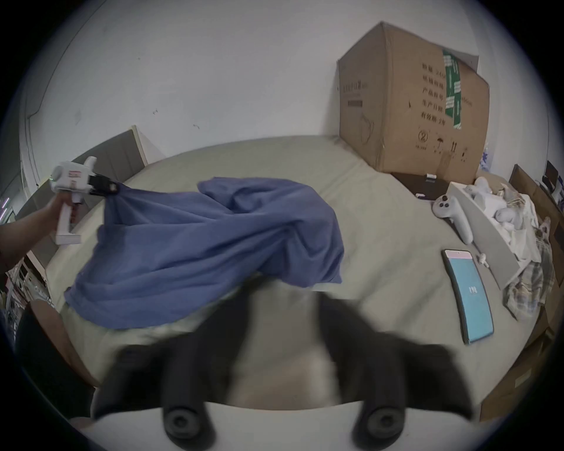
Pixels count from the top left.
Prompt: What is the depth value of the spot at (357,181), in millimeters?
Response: Estimated at 388 millimeters.

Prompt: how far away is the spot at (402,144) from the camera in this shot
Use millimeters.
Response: 380 millimeters from the camera.

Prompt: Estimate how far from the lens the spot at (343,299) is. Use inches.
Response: It's about 6.6 inches away.

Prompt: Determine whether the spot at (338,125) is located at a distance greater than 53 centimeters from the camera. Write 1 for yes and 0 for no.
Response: 1

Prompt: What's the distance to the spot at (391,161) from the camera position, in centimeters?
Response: I'd estimate 42.2 centimeters.

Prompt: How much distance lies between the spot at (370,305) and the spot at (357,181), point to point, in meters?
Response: It comes to 0.321 meters.

